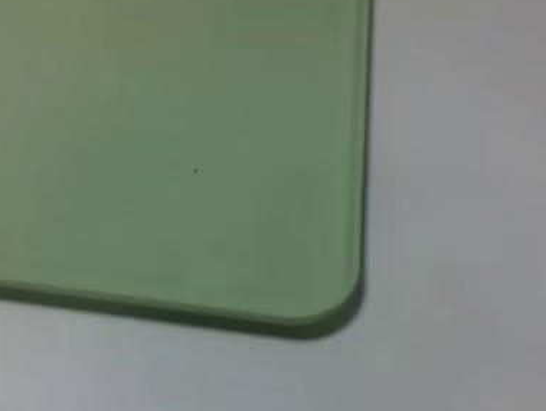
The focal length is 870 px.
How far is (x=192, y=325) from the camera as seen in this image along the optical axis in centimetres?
38.9

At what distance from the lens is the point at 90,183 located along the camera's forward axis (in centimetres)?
42.7

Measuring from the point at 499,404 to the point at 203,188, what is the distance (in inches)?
6.68

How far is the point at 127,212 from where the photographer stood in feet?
1.376

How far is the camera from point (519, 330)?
0.405 metres

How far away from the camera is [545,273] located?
42.6cm

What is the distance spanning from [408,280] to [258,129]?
4.43 inches

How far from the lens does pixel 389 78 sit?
19.47 inches

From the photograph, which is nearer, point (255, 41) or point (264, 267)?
point (264, 267)

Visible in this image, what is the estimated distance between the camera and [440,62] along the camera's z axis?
506 mm

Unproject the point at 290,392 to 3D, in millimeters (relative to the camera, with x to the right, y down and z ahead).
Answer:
(8, 81, 374)

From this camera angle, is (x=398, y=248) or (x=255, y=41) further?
(x=255, y=41)

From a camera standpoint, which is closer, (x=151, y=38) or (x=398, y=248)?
(x=398, y=248)

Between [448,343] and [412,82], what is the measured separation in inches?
6.39

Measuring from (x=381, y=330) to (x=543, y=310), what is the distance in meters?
0.078

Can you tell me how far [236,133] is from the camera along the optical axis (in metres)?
0.456

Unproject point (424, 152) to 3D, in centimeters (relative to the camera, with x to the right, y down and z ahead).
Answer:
(7.8, -2.7, 46.4)

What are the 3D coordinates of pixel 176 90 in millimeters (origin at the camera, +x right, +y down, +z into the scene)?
(-52, -62, 470)

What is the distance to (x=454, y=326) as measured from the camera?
40.3cm

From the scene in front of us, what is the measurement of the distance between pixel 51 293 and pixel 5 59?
0.501 feet

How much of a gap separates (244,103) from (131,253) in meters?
0.112
